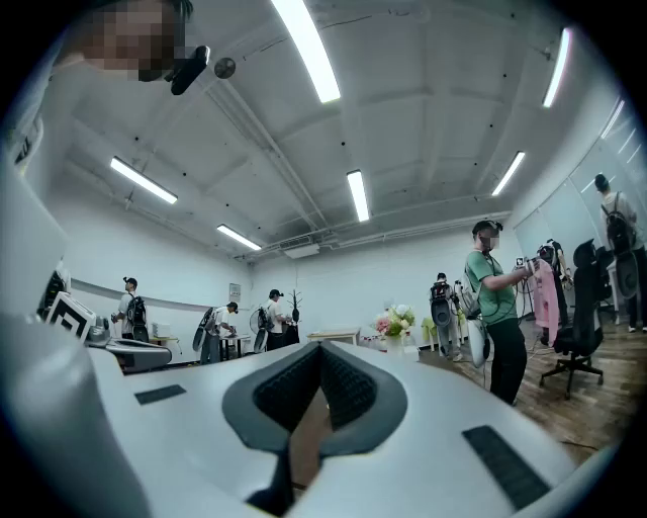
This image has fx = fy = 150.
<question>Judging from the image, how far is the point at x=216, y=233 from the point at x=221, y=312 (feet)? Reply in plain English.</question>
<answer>It's about 7.0 ft.</answer>
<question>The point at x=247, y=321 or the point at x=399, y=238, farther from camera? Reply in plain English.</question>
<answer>Looks like the point at x=247, y=321.</answer>
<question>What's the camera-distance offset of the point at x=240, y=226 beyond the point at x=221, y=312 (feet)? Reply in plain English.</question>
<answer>2.9 ft more distance.</answer>
